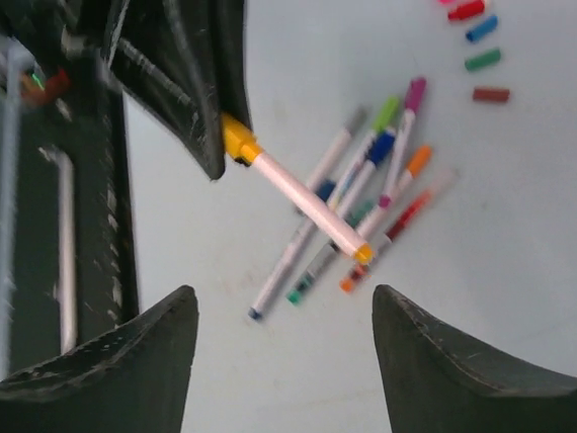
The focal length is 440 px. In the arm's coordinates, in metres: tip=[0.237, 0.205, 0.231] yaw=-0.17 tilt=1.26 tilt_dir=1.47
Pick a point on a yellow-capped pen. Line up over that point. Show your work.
Yellow-capped pen: at (245, 149)
Spot straight below the gripper: (343, 361)
Offset right in the image ≈ -0.028 m
Offset up in the image ≈ 0.084 m
Image right, in the arm's axes = (cos(yaw), sin(yaw)) = (cos(-0.17), sin(-0.17)) = (0.986, -0.169)
Image up, in the arm's axes = (-sin(yaw), cos(yaw)) = (0.169, 0.986)
Move = offset right · image right + offset up · image up = -0.028 · (0.986, -0.169) + 0.084 · (0.169, 0.986) = (-0.013, 0.088) m
New position = tip + move = (0.237, 0.205) + (-0.013, 0.088) = (0.224, 0.293) m
Distance to move = √((-0.013)² + 0.088²) = 0.089 m
Lined up before moving (within 0.02 m)? 0.089 ≥ 0.02, so no
